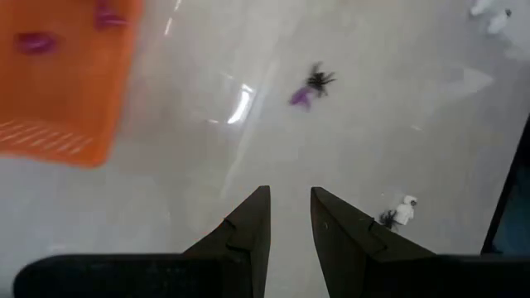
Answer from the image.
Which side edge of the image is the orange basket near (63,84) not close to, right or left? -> right
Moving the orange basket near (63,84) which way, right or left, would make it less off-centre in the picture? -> right
